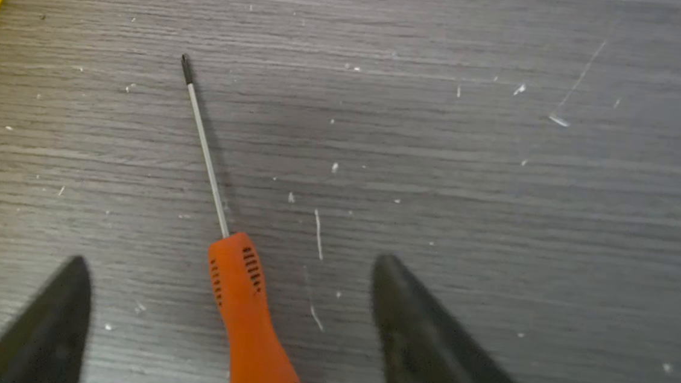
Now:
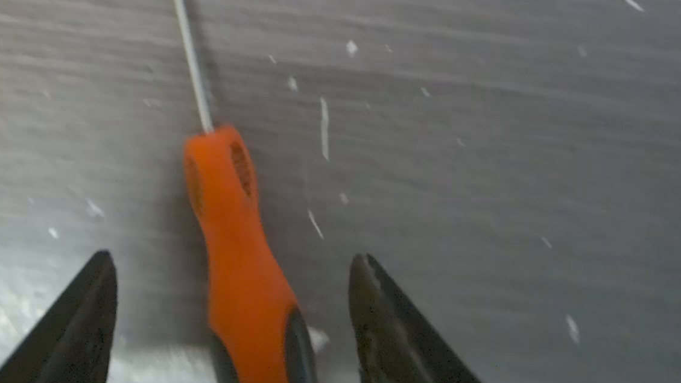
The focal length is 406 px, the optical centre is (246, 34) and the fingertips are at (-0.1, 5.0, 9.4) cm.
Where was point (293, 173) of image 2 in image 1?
[295, 272]
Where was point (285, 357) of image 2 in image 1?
out of view
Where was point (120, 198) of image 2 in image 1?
[160, 296]
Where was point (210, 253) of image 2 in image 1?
[229, 339]
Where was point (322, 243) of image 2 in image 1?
[322, 335]
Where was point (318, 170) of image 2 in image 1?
[315, 270]
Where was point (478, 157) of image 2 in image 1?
[447, 255]
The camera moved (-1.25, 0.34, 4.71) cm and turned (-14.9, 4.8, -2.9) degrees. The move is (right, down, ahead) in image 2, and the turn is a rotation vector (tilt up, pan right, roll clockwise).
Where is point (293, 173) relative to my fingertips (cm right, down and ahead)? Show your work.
Match in image 1: (295, 272)
Lens distortion: small
With the camera's turn undone = (295, 272) rotated by (14.9, -4.8, 2.9) degrees = (249, 147)
Disparity in x = 249 - 293 = -44 px
Pixels from centre = 249 - 246 = 3 px
Depth = (focal length * move right - pixels from centre * move ahead) / disparity = (406 * (-1.25) - 3 * 4.71) / (-44) = (-507.5 - 14.13) / (-44) = -521.63 / (-44) = 11.9 cm
Right of the camera ~ 1.4 cm
Down from the camera ~ 3.8 cm
From the fingertips = (right, down, depth) - fingertips = (1.4, 3.8, 11.9) - (-0.1, 5.0, 9.4) = (1.5, -1.2, 2.5) cm
If I closed now, would that point be between the fingertips? no
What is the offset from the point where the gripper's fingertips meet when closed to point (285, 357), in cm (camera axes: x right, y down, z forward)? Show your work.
Match in image 1: out of view, so can't triangulate
Depth ~ 9.3 cm
Right of the camera ~ 0.9 cm
Down from the camera ~ 6.9 cm
From the fingertips = (right, down, depth) - fingertips = (0.9, 6.9, 9.3) - (-0.1, 5.0, 9.4) = (1.0, 1.9, -0.1) cm
If I closed now, would that point be between the fingertips? maybe
